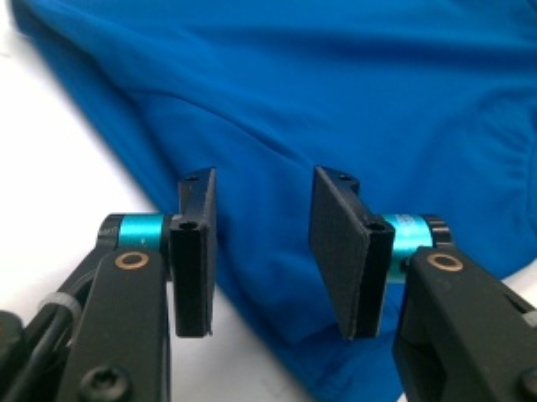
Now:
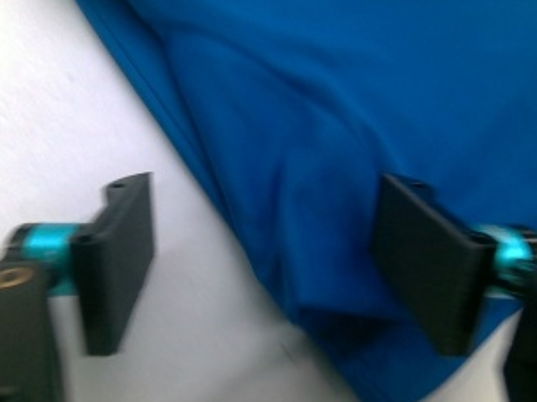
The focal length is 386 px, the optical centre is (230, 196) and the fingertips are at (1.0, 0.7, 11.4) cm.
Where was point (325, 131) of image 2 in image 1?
[286, 175]
